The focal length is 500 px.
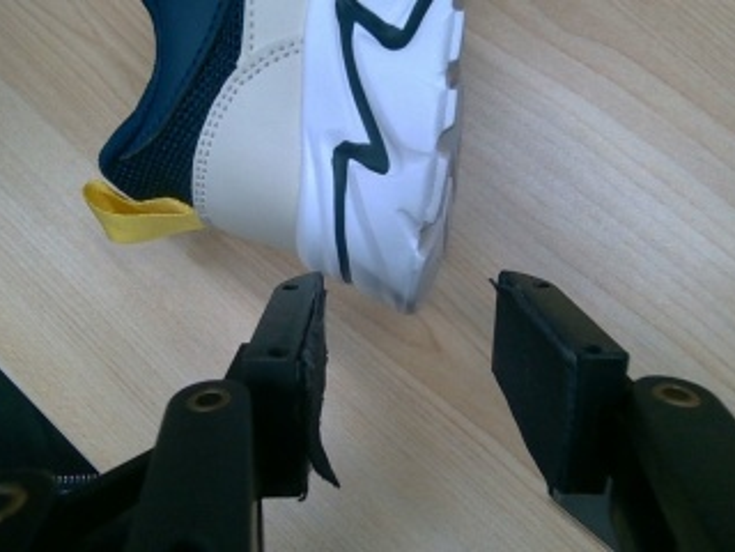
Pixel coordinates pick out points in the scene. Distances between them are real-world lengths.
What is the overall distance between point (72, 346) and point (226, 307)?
0.204 feet

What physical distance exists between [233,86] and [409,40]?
4.6cm

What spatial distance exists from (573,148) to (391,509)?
0.147 meters

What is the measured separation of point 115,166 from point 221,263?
58 mm

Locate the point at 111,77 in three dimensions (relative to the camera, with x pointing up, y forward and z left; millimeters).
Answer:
(80, 200, 103)

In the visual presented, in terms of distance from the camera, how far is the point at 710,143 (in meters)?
0.182

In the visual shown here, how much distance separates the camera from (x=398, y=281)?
120 millimetres

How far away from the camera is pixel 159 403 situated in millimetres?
187

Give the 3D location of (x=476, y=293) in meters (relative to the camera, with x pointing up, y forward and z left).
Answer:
(-0.006, 0.183, -0.040)

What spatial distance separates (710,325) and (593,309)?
0.041 meters

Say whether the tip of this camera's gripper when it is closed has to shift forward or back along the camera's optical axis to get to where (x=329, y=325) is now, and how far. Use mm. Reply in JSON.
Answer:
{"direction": "forward", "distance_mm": 73}

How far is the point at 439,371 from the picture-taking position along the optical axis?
18.1cm

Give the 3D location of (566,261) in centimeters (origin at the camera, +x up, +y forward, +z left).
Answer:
(0.5, 18.2, -7.2)

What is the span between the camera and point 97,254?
0.636 feet

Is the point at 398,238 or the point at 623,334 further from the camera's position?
the point at 623,334

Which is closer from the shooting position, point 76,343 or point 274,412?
point 274,412

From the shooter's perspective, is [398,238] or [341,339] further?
[341,339]

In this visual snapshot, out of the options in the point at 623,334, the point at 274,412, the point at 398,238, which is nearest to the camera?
the point at 274,412

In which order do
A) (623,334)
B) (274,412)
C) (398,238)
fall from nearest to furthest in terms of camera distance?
(274,412) → (398,238) → (623,334)

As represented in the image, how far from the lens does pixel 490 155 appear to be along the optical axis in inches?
7.35

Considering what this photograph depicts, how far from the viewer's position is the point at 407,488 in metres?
0.178

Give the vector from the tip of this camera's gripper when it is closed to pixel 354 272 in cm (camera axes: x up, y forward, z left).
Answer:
(0.7, 1.6, 1.2)

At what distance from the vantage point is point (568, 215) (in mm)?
183

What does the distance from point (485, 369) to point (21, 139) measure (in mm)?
204

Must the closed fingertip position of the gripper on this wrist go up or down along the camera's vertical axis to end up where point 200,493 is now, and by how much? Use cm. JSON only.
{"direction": "down", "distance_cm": 1.7}

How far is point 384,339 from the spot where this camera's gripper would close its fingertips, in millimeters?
73

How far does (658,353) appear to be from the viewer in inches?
6.95
